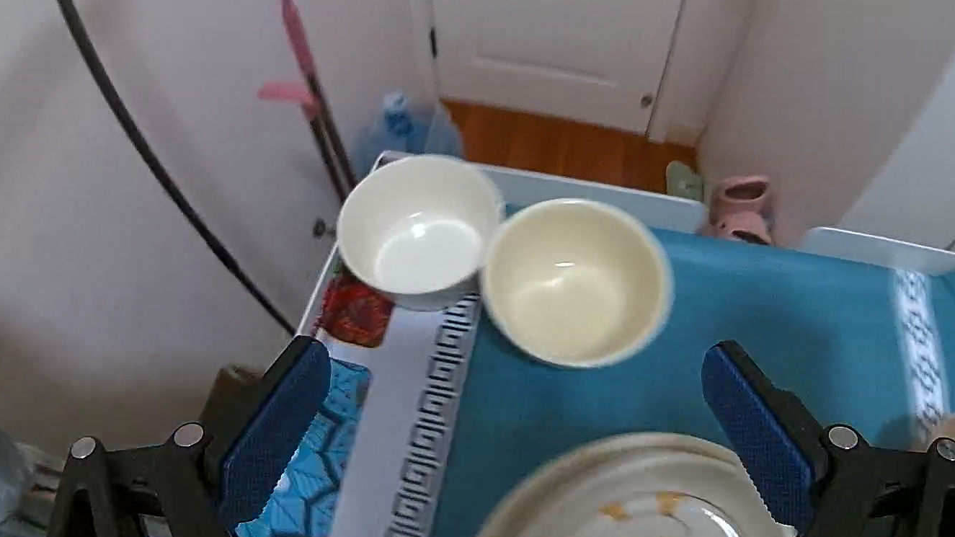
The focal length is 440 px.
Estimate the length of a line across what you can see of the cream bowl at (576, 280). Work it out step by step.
Physical size ≈ 10.5 cm
Edge pixels: (484, 265), (671, 302)
Size in the image = sqrt((671 - 484)^2 + (302 - 265)^2) = 191 px
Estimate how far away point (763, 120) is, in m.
0.78
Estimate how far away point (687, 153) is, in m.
1.23
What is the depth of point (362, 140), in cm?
88.6
